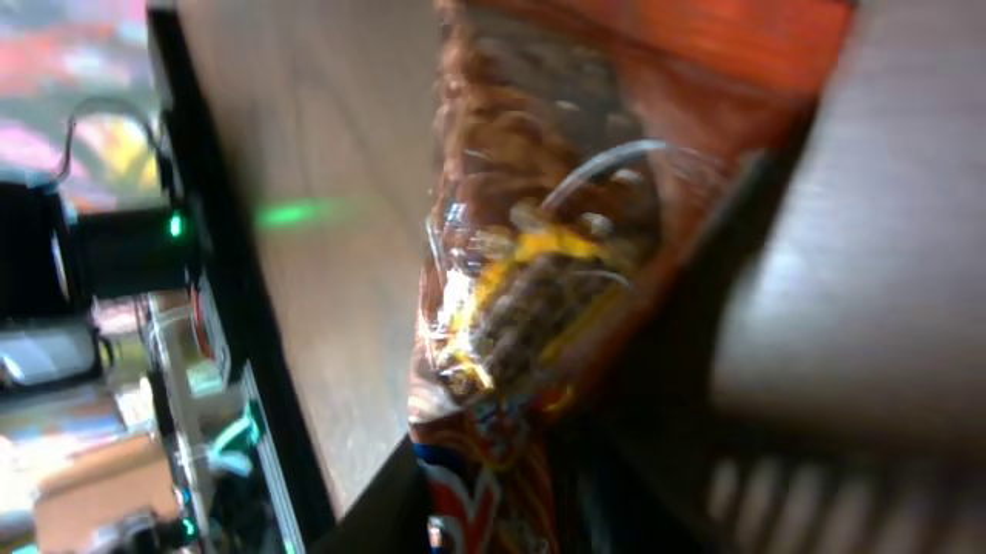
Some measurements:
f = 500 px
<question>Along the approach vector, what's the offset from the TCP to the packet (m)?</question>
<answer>About 0.008 meters.</answer>
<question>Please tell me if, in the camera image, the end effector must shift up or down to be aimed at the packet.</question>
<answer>Up.</answer>
